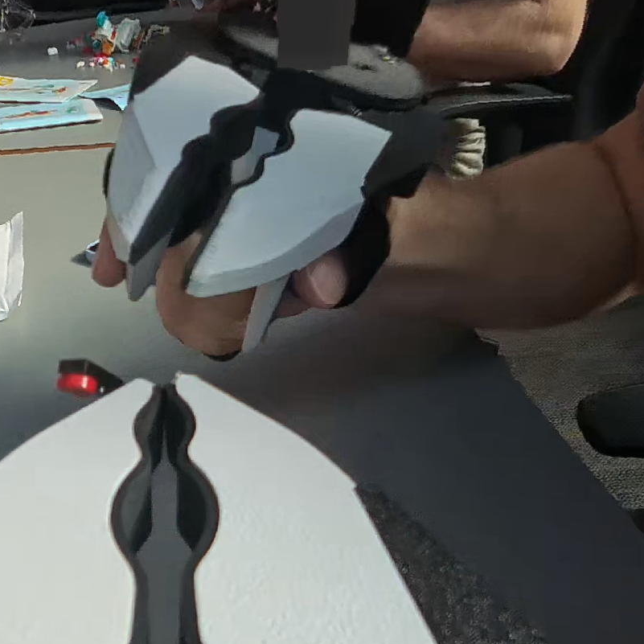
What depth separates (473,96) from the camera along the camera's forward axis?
3.407 ft

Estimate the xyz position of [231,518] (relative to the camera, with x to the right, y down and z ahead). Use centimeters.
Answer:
(-1.3, 2.7, 8.6)

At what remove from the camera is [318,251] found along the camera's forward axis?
0.170 meters

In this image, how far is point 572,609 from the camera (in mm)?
273

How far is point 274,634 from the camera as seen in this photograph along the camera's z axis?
69mm

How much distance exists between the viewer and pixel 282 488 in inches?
3.70

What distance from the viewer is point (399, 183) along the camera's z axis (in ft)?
0.631

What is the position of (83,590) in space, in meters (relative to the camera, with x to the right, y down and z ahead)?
(-0.029, 0.032, 0.070)

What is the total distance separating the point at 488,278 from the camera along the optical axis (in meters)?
0.401

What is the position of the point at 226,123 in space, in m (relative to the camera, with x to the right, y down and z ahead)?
(-0.028, -0.052, 0.185)

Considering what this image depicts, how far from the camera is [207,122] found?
17.6 cm

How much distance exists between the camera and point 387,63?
9.79 inches
